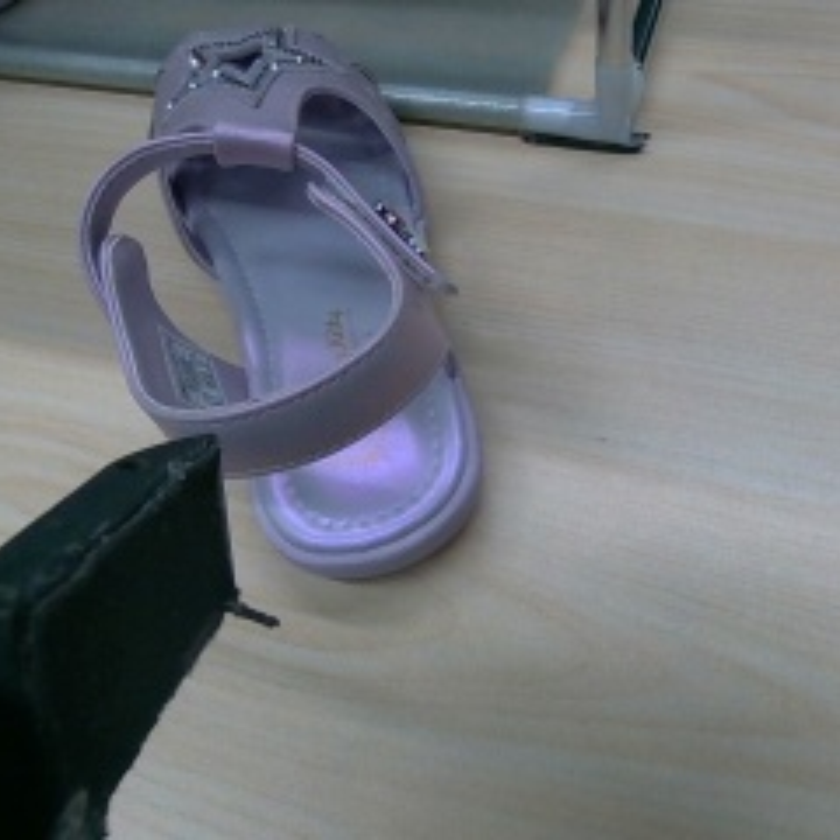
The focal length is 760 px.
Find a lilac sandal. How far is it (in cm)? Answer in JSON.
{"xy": [274, 152], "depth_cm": 15.5}
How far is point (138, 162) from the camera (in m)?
0.157
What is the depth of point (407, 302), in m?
0.144
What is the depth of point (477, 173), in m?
0.240
